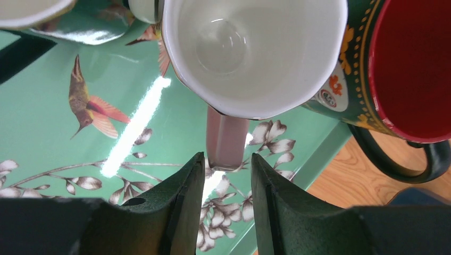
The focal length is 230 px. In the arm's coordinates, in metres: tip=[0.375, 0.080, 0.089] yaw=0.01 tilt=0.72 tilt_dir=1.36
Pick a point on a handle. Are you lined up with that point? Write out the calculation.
Handle: pixel (437, 150)
Where the gripper would land if it went straight down: (227, 156)
Error right in the image ≈ 0.135 m
Error up in the image ≈ 0.007 m
Image right, in the arm's axes = (cos(yaw), sin(yaw)) = (cos(0.01), sin(0.01)) = (1.000, 0.010)
Image up, in the arm's axes = (-sin(yaw), cos(yaw)) = (-0.010, 1.000)
Move = error right × image right + error up × image up = 0.135 × (1.000, 0.010) + 0.007 × (-0.010, 1.000) = (0.135, 0.008) m
New position = tip + move = (0.375, 0.080) + (0.135, 0.008) = (0.510, 0.088) m
Distance to move = √(0.135² + 0.008²) = 0.135 m
Lined up (within 0.02 m)? 0.135 ≥ 0.02, so no
